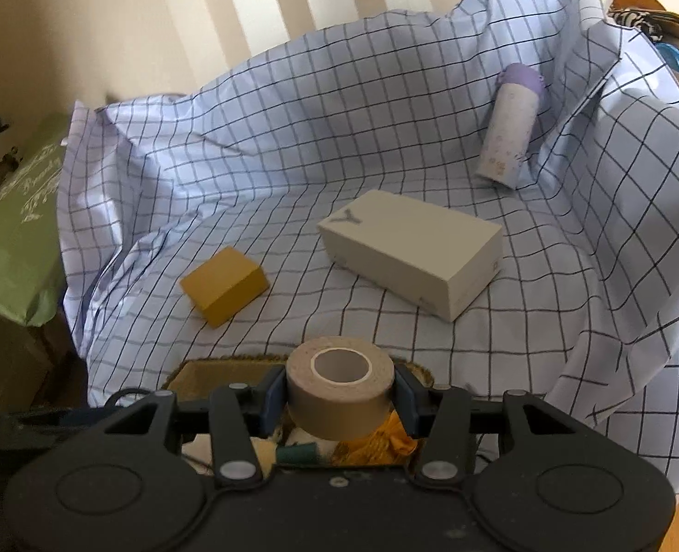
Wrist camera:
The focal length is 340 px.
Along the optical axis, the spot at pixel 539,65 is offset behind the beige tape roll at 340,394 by 271 mm.
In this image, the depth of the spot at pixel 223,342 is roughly 348 mm.
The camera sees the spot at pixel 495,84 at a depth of 417 mm.
